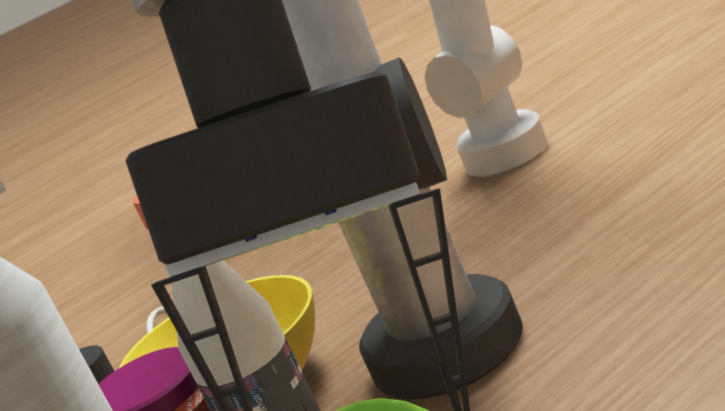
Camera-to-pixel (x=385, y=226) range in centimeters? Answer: 79.0
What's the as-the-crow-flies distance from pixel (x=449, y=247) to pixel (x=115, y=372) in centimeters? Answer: 24.2
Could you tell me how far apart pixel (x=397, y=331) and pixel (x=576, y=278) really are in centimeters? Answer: 15.4
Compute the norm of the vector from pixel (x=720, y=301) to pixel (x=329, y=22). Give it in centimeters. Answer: 31.8
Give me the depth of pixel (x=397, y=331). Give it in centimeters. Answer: 82.9
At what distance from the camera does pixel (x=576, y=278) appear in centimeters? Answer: 88.8
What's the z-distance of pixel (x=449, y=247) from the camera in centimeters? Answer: 81.9
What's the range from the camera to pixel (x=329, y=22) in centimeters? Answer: 77.7
